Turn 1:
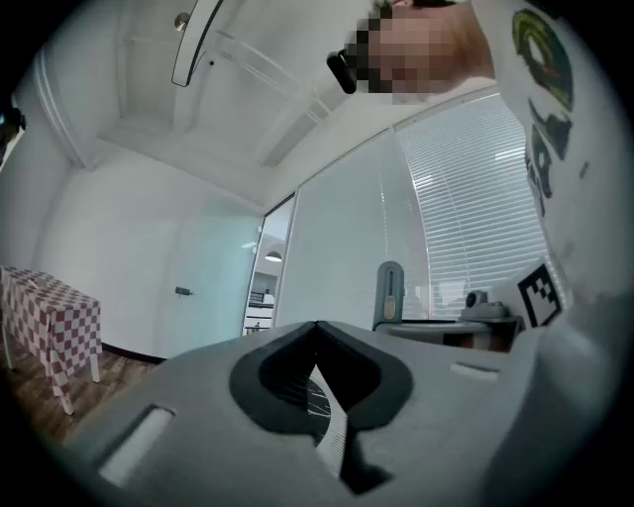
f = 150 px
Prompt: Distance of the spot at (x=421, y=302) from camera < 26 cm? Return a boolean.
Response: False

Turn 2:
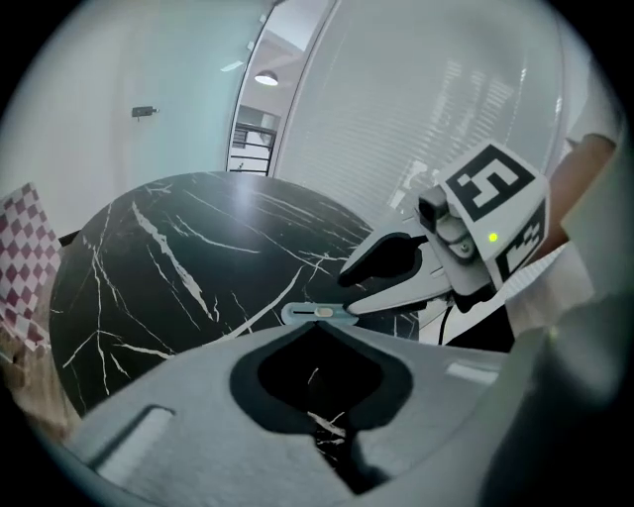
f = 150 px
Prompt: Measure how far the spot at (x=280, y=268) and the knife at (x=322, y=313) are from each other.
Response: Approx. 10 cm

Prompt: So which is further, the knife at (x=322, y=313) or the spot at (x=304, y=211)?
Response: The spot at (x=304, y=211)

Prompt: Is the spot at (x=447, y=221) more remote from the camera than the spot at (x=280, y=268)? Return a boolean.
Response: False

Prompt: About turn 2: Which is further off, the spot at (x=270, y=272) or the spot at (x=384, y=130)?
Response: The spot at (x=384, y=130)

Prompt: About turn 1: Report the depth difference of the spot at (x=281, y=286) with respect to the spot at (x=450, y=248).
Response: Approx. 82 cm

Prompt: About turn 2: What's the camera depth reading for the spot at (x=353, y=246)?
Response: Approx. 39 cm

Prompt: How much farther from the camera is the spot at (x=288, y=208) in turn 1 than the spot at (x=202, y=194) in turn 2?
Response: 170 cm

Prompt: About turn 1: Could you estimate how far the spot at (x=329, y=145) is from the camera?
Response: Approx. 145 cm

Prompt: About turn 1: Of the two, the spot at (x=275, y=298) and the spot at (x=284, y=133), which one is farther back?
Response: The spot at (x=284, y=133)

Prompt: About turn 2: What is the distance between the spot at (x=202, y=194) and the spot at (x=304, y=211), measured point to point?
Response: Approx. 30 cm

